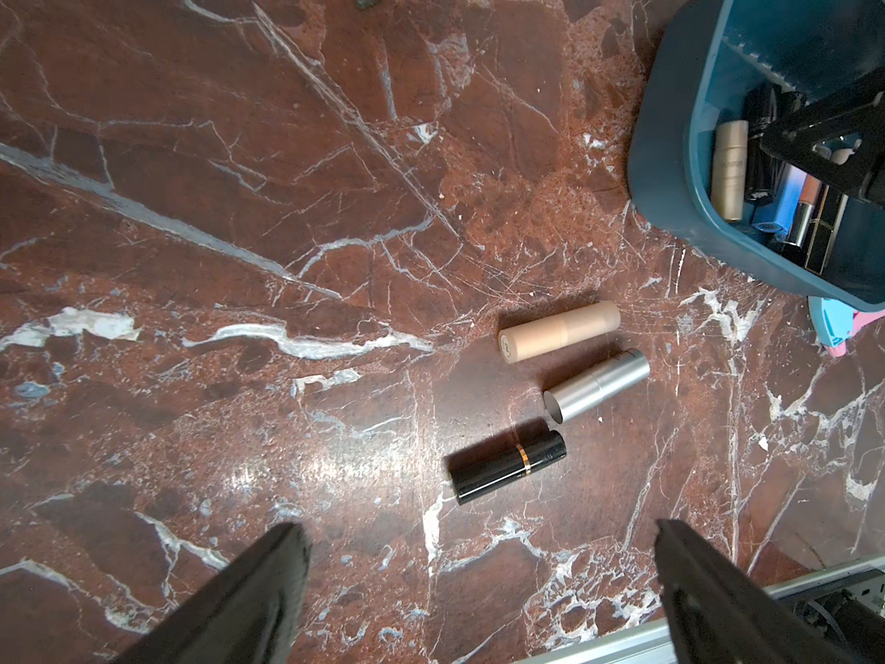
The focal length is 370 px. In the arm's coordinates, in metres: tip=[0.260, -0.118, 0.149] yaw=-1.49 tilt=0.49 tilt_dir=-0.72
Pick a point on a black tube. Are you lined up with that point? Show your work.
Black tube: at (522, 460)
Spot straight below the gripper: (395, 389)
Gap right in the picture ≈ 0.077 m
Gap up in the picture ≈ -0.046 m
Picture right, in the arm's axes = (cos(yaw), sin(yaw)) = (cos(-1.49), sin(-1.49)) = (0.081, -0.997)
Picture up, in the arm's axes = (-sin(yaw), cos(yaw)) = (0.997, 0.081)
Move = gap right × picture right + gap up × picture up = 0.077 × (0.081, -0.997) + (-0.046) × (0.997, 0.081) = (-0.040, -0.080) m
Target = tip + move = (0.260, -0.118) + (-0.040, -0.080) = (0.220, -0.198) m
Length of the move = √((-0.040)² + (-0.080)²) = 0.089 m
Lined up (within 0.02 m)? 0.089 ≥ 0.02, so no
